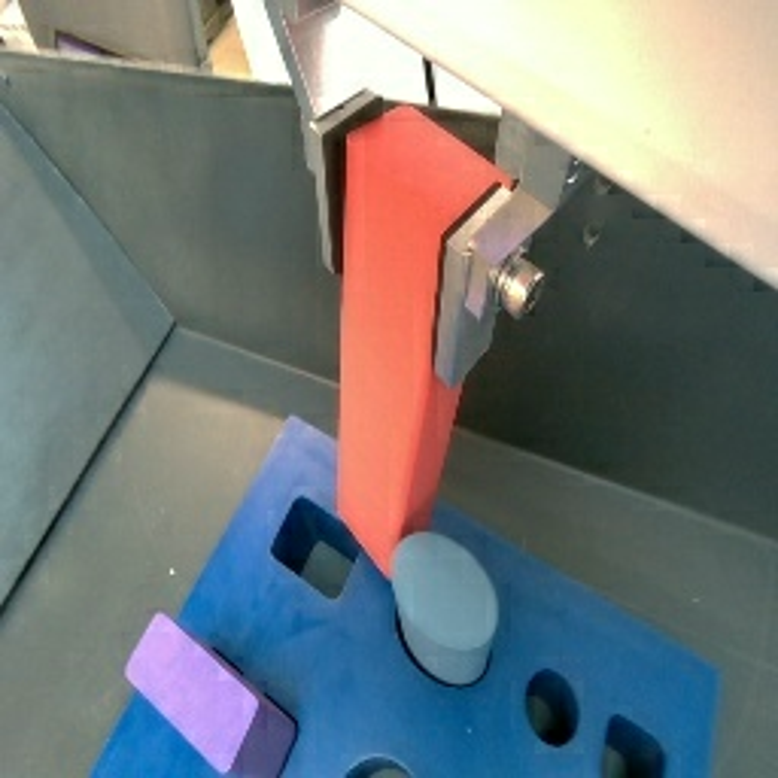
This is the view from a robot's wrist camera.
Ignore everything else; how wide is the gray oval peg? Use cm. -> About 3.6 centimetres, judging by the image.
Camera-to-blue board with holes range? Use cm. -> The blue board with holes sits about 20.2 centimetres away.
